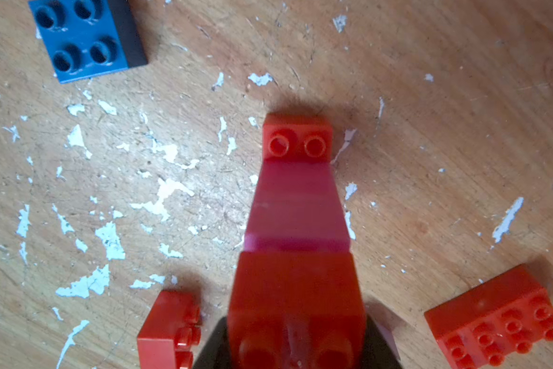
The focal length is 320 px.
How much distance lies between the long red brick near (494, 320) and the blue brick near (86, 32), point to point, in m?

I'd say 0.241 metres.

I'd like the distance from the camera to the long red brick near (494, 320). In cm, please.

Somewhere near 17.5 centimetres.

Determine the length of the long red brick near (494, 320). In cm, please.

6.3 centimetres.

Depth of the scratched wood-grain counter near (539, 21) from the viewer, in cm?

14.8 centimetres.

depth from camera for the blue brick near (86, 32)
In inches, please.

5.2 inches.

